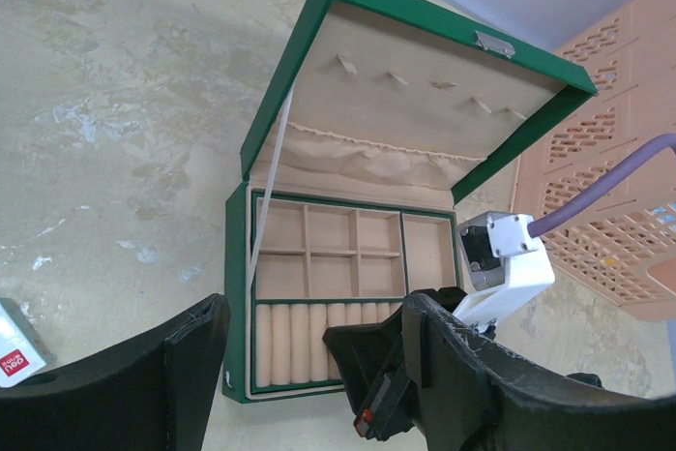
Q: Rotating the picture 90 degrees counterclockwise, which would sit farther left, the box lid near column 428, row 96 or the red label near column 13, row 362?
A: The box lid.
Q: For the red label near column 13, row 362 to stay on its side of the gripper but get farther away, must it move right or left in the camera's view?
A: Left.
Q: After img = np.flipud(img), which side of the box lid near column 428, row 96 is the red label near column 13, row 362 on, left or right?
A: Left.
